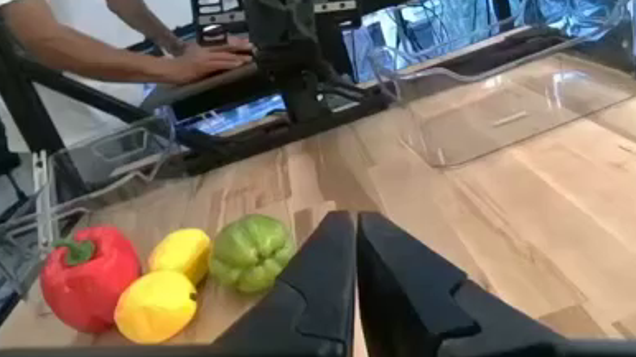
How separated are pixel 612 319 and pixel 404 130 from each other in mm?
392

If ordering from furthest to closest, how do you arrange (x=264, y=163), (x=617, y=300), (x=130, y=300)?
(x=264, y=163) → (x=130, y=300) → (x=617, y=300)

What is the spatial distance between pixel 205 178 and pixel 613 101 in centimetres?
51.0

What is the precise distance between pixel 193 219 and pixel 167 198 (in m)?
0.111

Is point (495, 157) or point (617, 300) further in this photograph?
point (495, 157)

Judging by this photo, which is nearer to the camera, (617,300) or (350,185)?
(617,300)

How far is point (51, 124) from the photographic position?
73.8 cm

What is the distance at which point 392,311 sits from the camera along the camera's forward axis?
0.254ft

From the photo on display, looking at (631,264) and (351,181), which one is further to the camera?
(351,181)

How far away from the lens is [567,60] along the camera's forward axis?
0.531 meters

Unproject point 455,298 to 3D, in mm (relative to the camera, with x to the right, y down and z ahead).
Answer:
(18, 15, 71)

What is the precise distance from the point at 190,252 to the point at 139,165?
32.2 centimetres

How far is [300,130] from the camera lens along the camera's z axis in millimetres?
762

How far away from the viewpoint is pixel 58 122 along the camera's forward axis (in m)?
0.770

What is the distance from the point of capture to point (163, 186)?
755 millimetres

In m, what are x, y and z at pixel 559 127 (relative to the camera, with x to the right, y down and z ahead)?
(0.243, -0.052, 0.540)

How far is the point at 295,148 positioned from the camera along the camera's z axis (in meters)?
0.734

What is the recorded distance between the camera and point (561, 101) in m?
0.540

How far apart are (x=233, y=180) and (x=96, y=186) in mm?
210

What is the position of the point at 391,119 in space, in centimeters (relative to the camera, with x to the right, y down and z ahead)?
(9.8, -8.1, 72.1)

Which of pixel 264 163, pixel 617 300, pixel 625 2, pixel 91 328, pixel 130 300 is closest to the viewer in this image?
pixel 617 300

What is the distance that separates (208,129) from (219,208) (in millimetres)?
406

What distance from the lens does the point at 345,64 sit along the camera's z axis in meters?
1.071
